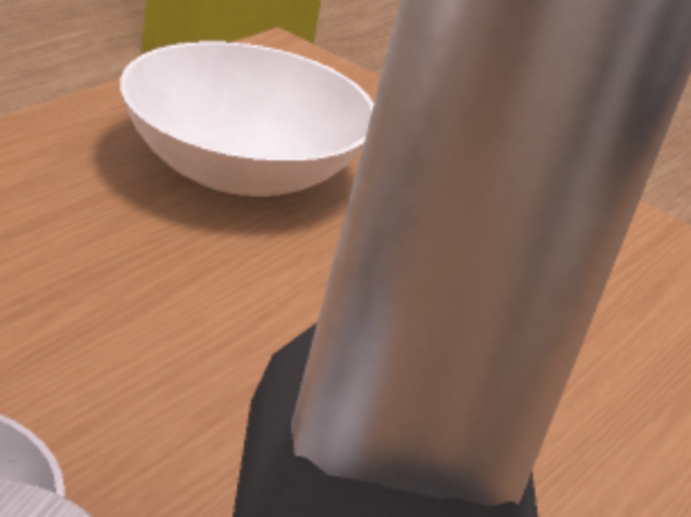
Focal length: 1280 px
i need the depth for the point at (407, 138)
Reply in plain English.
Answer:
The distance between the lens and the point at (407, 138) is 30.2 centimetres.
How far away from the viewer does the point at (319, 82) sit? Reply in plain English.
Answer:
The distance between the camera and the point at (319, 82) comes out to 82.9 centimetres.
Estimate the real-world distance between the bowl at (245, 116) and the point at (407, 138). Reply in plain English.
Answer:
The bowl at (245, 116) and the point at (407, 138) are 54.0 centimetres apart.
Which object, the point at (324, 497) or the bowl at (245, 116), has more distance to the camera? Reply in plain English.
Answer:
Between the bowl at (245, 116) and the point at (324, 497), the one that lies farther from the camera is the bowl at (245, 116).
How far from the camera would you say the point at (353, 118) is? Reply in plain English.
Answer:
The distance between the camera and the point at (353, 118) comes out to 80.4 centimetres.
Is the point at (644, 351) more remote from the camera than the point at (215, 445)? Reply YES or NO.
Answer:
YES.
